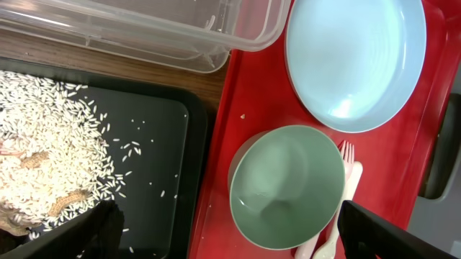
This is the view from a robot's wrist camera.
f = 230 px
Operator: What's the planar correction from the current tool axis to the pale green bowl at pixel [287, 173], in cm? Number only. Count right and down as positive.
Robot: 6.3, 8.6
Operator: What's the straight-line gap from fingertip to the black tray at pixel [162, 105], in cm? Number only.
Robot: 14.3
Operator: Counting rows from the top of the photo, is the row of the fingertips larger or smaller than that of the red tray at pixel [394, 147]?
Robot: larger
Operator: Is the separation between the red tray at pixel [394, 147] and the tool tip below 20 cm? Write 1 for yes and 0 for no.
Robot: 0
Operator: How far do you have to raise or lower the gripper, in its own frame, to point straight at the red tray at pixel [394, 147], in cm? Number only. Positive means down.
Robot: 8.3
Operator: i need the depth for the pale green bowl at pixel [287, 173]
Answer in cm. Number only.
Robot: 26.2
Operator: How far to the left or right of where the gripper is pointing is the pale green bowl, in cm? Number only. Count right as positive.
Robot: 6.3
